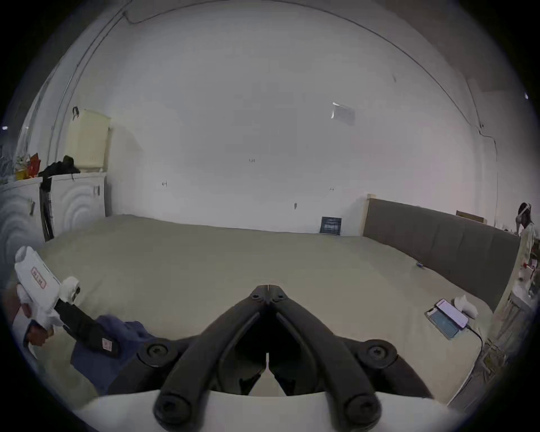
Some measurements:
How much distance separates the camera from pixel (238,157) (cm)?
About 102.2 centimeters
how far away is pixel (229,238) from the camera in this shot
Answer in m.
About 0.845 meters
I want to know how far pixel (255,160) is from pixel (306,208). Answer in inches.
About 19.7 inches
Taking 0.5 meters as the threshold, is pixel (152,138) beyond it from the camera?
Yes
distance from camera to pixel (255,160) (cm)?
About 103.9 centimeters
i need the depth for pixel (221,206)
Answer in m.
About 1.072 meters
